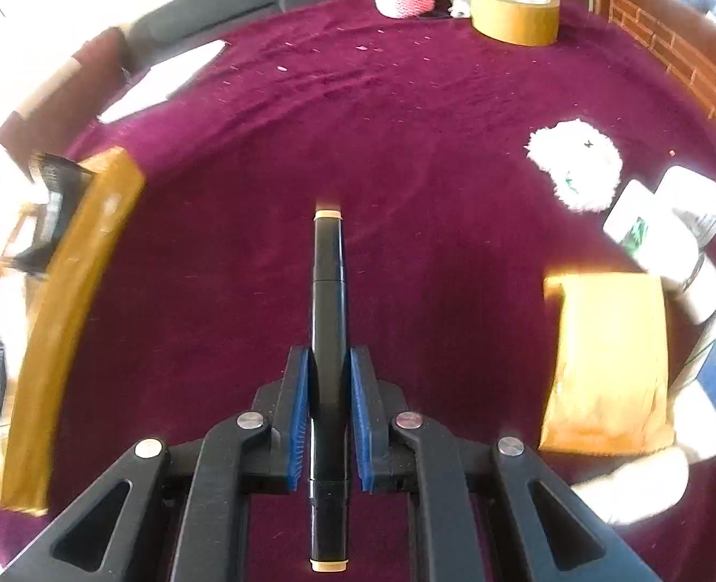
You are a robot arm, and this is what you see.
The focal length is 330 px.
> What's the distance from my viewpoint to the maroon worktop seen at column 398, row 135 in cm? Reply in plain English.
As far as I can tell, the maroon worktop seen at column 398, row 135 is 20.7 cm from the camera.
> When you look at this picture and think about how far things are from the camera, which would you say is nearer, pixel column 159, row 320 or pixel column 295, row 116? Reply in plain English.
Between pixel column 295, row 116 and pixel column 159, row 320, the nearer to the camera turns out to be pixel column 159, row 320.
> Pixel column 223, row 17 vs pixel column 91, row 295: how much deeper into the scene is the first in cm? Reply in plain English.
The depth offset of pixel column 223, row 17 relative to pixel column 91, row 295 is 74.4 cm.
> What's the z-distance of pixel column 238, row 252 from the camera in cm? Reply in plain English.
From the viewpoint of this photo, pixel column 238, row 252 is 18.7 cm away.
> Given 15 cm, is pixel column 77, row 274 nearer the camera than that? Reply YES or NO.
NO
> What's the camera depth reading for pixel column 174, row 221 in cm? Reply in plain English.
Pixel column 174, row 221 appears at a camera distance of 21.5 cm.
